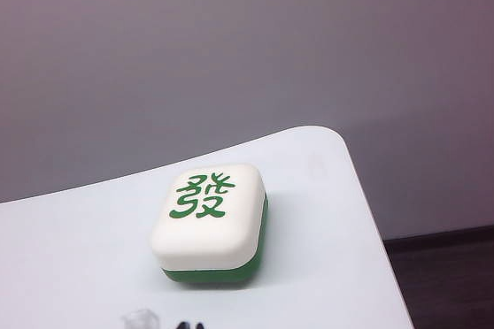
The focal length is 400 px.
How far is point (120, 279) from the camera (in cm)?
37.9
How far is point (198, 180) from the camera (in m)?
0.352
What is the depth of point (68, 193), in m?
0.508
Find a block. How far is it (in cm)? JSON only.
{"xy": [208, 233], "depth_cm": 30.6}
